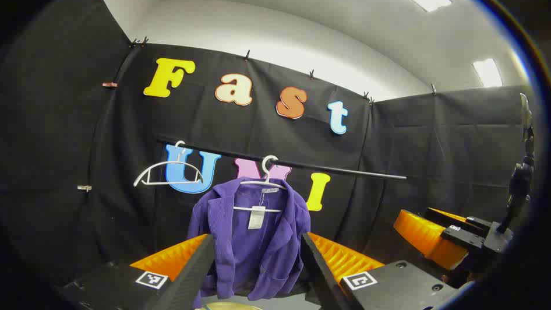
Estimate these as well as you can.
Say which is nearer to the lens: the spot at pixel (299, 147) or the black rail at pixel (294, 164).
The black rail at pixel (294, 164).
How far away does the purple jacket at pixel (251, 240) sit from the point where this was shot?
About 592 mm.
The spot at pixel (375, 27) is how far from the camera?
About 1490 mm.
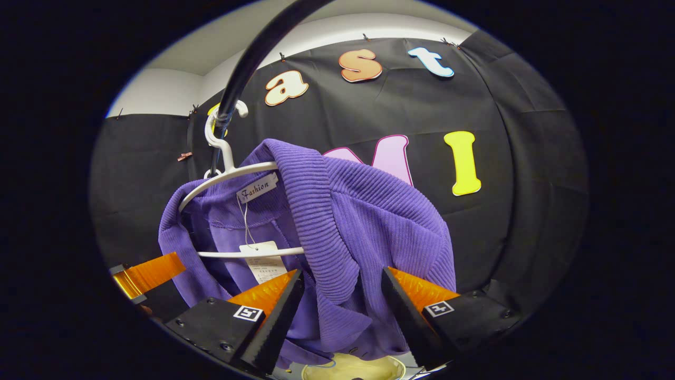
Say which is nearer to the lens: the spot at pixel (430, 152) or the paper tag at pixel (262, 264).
The paper tag at pixel (262, 264).
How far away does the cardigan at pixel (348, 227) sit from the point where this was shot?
About 116 mm.
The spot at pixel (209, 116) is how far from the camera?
About 122 mm.
